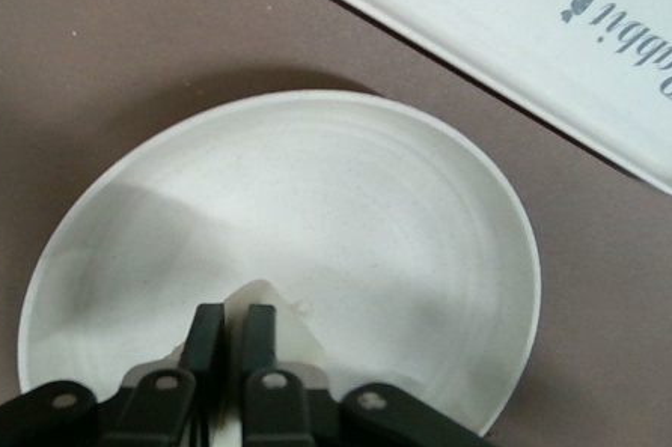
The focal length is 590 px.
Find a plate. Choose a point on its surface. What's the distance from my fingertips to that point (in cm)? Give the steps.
Where the fingertips would meet: at (234, 362), depth ~ 16.4 cm
Plate: at (351, 202), depth ~ 20.5 cm
Ahead = object depth - fingertip depth = 20.5 - 16.4 = 4.1 cm
Right of the fingertips ~ 3.9 cm
Down from the fingertips ~ -4.1 cm
Distance = sqrt(ahead**2 + right**2 + down**2) = sqrt(4.1**2 + 3.9**2 + (-4.1)**2) = 7.0 cm
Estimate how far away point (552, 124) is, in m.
0.23
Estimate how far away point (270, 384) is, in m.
0.12
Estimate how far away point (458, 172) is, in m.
0.20
